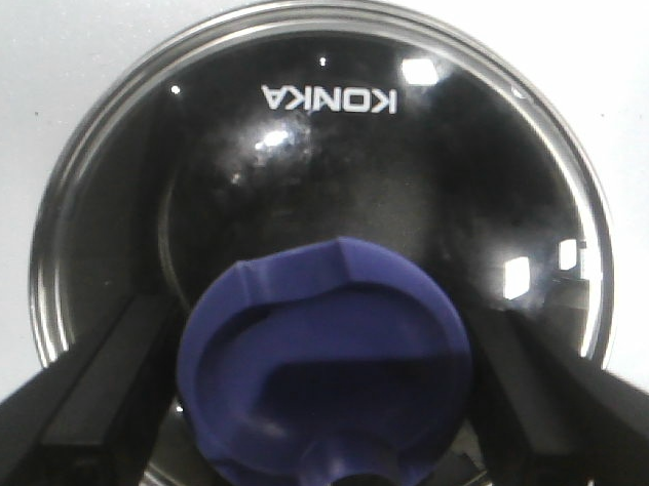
Not the pixel distance, the real one: how far is the surface at <482, 432> from the surface at <456, 136>? No need to be exact. -> It's about 83 millimetres.
Depth of the surface at <10, 178> minus depth of the surface at <144, 351>? No need to be exact. -> About 144 millimetres.
Is the distance from the camera to the surface at <333, 354> greater than the distance to the surface at <332, 53>? True or false? -> false
